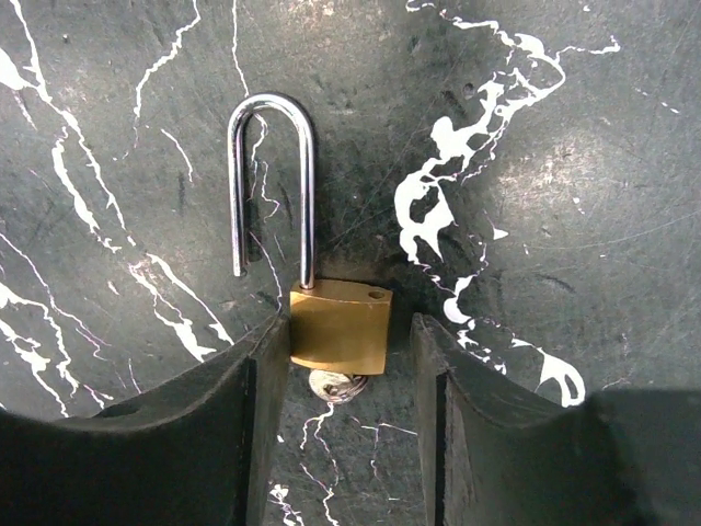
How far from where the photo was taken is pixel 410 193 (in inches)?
5.21

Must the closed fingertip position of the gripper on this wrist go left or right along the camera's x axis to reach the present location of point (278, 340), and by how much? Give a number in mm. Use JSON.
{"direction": "left", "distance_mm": 18}

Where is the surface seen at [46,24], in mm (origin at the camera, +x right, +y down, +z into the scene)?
(-79, -62, 127)

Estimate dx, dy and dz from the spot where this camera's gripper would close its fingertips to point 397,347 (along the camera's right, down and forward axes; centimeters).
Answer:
(1.6, 0.9, 0.7)

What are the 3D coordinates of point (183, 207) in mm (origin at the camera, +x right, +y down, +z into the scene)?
(-50, -17, 145)

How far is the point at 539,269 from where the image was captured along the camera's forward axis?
0.137m

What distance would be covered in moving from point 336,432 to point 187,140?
0.114 m

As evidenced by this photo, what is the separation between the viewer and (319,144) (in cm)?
13.0

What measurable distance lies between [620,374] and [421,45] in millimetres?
118

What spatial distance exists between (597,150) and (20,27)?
0.154 m

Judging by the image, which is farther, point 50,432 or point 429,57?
point 429,57

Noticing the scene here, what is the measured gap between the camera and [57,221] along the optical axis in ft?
0.503

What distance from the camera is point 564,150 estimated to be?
4.77 inches

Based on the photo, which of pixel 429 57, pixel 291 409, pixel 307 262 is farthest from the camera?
pixel 291 409

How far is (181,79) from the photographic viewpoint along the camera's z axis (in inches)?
5.03

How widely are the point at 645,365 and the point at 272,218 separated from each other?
12.6 centimetres

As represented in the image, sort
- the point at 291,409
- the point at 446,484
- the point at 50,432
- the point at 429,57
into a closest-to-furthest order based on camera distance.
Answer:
the point at 50,432
the point at 446,484
the point at 429,57
the point at 291,409

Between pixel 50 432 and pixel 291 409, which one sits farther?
pixel 291 409

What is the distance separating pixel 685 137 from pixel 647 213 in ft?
0.069

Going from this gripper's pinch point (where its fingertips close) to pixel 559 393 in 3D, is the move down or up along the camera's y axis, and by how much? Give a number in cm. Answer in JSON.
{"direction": "down", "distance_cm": 2.5}

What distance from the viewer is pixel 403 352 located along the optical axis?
157 millimetres

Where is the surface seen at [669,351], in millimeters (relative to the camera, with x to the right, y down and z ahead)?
(100, 28, 143)

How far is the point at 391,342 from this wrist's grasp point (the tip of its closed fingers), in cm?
1.7

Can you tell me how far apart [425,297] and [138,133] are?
0.315ft

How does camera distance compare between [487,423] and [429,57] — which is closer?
[487,423]

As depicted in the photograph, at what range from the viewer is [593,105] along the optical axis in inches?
4.54

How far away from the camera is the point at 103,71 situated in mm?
130
